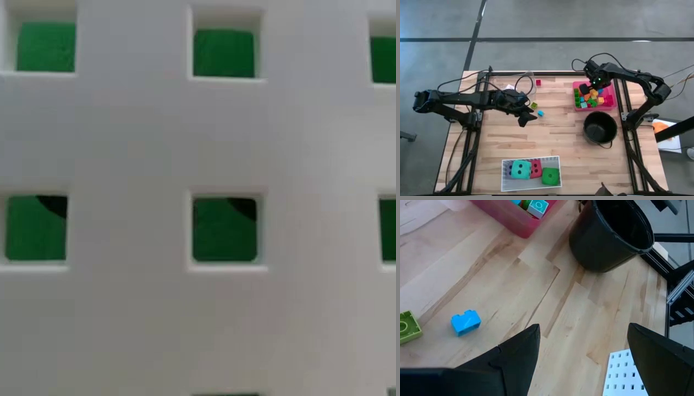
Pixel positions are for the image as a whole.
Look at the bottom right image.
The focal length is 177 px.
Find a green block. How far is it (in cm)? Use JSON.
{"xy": [404, 328], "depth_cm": 21.1}
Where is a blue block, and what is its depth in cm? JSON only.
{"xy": [466, 322], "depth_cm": 23.6}
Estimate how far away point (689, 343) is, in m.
2.289
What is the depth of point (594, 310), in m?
0.408
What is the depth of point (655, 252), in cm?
64.3
